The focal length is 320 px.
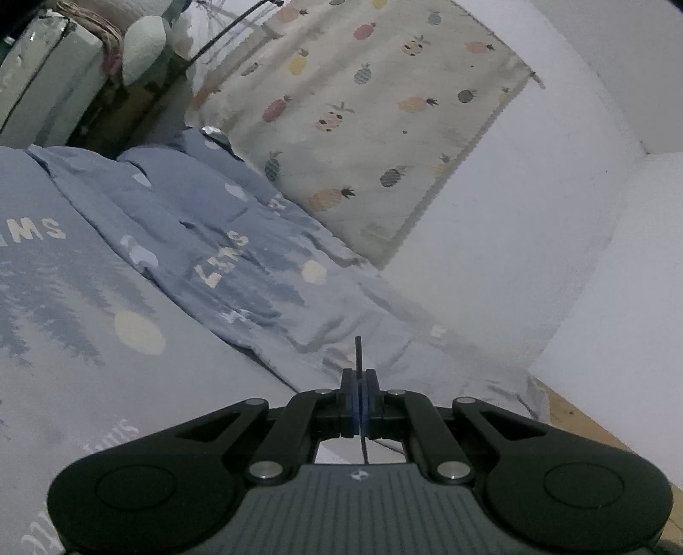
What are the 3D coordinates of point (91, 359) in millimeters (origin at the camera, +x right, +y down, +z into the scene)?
(-279, 63, 242)

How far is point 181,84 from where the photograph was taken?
99.3 cm

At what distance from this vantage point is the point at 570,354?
1.399 m

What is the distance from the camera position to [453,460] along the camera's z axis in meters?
0.062

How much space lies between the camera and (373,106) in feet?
3.909

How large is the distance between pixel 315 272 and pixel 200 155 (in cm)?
68.4

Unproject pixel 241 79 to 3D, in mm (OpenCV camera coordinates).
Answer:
(-502, -944, 1062)

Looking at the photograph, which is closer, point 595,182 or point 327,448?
point 327,448

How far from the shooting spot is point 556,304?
153.5 centimetres

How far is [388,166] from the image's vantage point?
125.7 centimetres

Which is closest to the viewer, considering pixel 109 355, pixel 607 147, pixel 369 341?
pixel 109 355

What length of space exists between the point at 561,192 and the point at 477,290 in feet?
2.517

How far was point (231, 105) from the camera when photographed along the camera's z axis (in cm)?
107.5

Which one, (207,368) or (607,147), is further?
(607,147)

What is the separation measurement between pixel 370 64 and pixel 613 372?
179.7 centimetres

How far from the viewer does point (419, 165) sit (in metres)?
1.276

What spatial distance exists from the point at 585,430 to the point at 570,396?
283 millimetres

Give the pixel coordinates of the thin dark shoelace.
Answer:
[358, 352]
